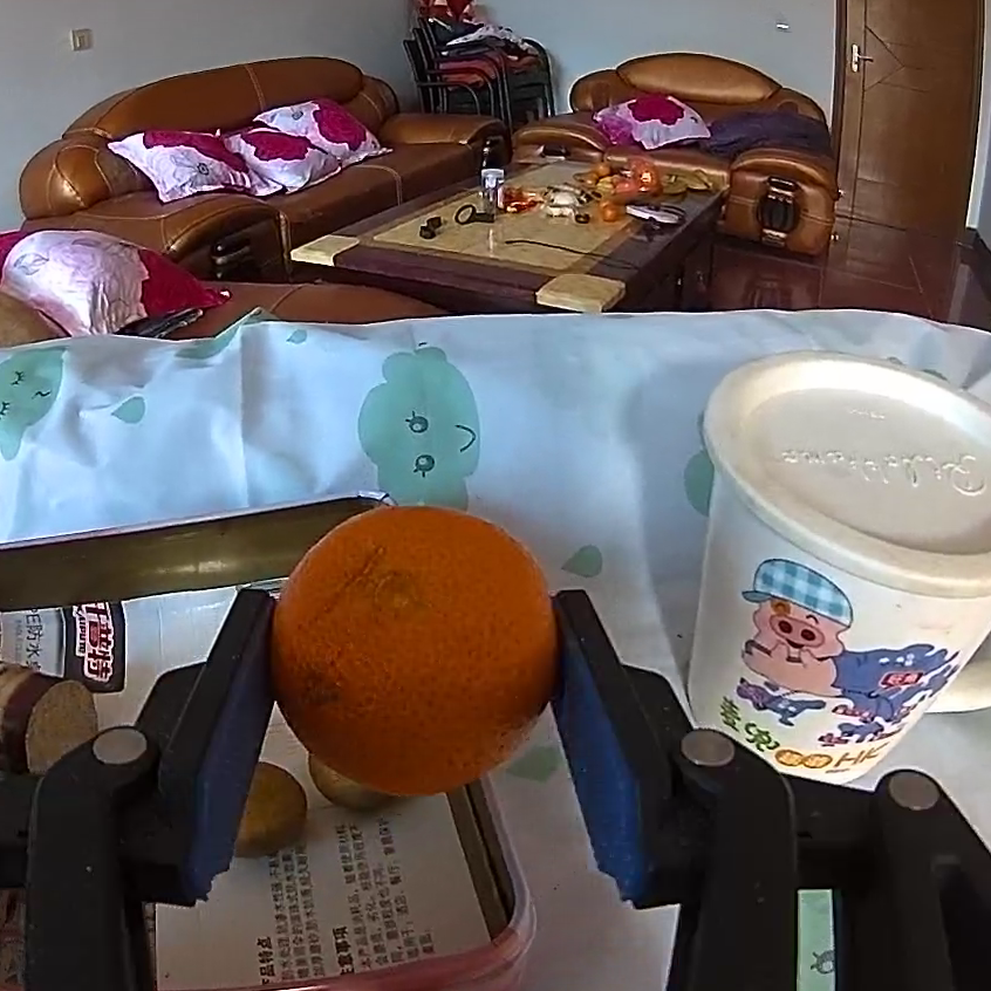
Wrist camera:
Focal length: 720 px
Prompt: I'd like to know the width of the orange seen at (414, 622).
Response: approximately 42 mm

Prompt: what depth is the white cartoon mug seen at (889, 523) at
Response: approximately 129 mm

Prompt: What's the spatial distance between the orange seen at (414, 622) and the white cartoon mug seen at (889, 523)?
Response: approximately 108 mm

